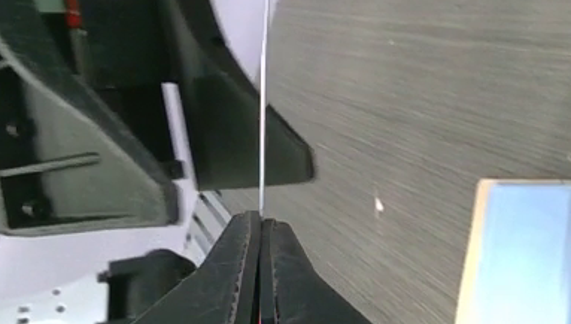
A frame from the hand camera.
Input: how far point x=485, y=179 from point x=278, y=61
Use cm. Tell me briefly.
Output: roughly 36.6 cm
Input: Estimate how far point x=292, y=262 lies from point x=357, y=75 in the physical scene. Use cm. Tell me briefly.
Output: Roughly 43.6 cm in a straight line.
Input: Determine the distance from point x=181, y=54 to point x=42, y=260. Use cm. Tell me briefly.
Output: About 56.7 cm.
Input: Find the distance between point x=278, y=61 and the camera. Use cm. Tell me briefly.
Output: It's roughly 69.6 cm from the lens.
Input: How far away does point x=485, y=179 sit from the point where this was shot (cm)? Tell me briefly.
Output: 37.2 cm, roughly.
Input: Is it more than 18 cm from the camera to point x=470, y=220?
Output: Yep
